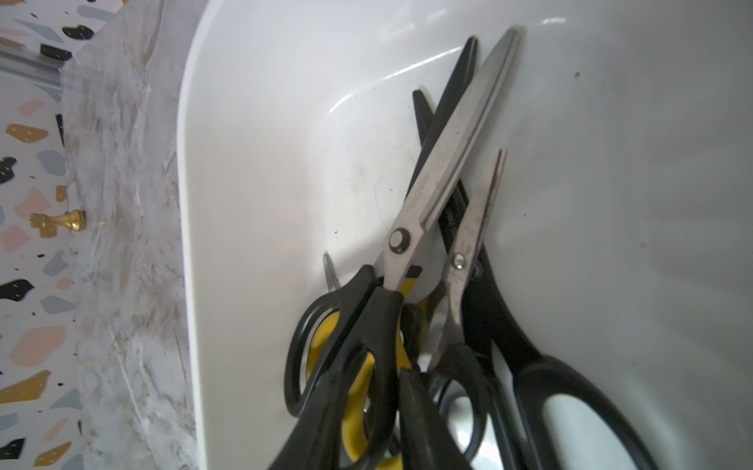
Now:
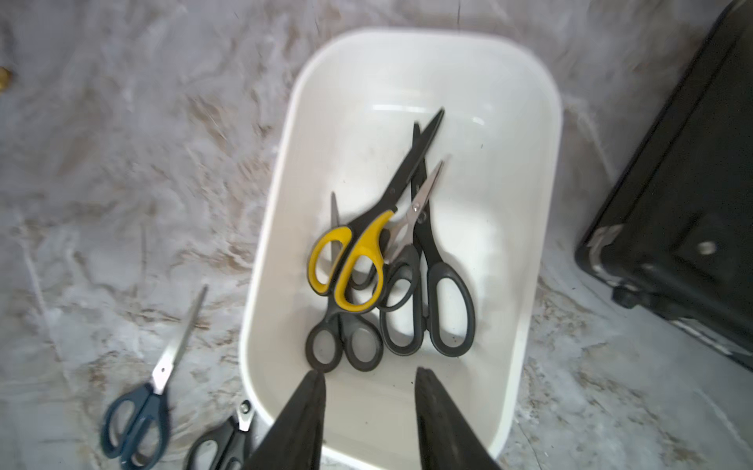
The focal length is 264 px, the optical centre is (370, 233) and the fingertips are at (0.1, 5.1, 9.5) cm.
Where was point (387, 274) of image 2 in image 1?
[428, 390]
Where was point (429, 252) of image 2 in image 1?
[507, 340]
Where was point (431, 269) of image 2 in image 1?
[522, 378]
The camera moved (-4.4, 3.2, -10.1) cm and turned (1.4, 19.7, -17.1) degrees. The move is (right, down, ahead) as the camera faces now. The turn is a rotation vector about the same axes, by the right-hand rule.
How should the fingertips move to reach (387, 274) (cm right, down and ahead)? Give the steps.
Match in image 1: (428, 390)
Lens distortion: small
Without the rotation = (428, 390) rotated by (-1.4, -19.7, 17.1) degrees = (286, 398)
Shift in y = 398 − 274 = 124 px
Pixels from centre = 398 − 233 = 165 px
Depth = (focal length × move down − pixels from centre × move ahead) / shift = (264 × 3.2 − 165 × (-10.1)) / 124 = (844.8 − (-1666.5)) / 124 = 2511.3 / 124 = 20.3 cm
Right of the camera ≈ 1.3 cm
Down from the camera ≈ 2.9 cm
Offset = (right, down, depth) − fingertips = (1.3, 2.9, 20.3) − (0.1, 5.1, 9.5) = (1.2, -2.2, 10.8) cm
If I closed now, would that point be between the fingertips? no
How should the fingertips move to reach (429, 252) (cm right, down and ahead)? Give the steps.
Match in image 1: (507, 340)
Lens distortion: small
Without the rotation = (507, 340) rotated by (-1.4, -19.7, 17.1) degrees = (374, 358)
Shift in y = 358 − 252 = 106 px
Pixels from centre = 358 − 233 = 125 px
Depth = (focal length × move down − pixels from centre × move ahead) / shift = (264 × 3.2 − 125 × (-10.1)) / 106 = (844.8 − (-1262.5)) / 106 = 2107.3 / 106 = 19.9 cm
Right of the camera = (x − centre x) × depth / focal length = (429 − 370) × 19.9 / 264 = 4.4 cm
Down from the camera = (y − centre y) × depth / focal length = (252 − 233) × 19.9 / 264 = 1.4 cm
Offset = (right, down, depth) − fingertips = (4.4, 1.4, 19.9) − (0.1, 5.1, 9.5) = (4.3, -3.7, 10.4) cm
If I closed now, would that point be between the fingertips? no
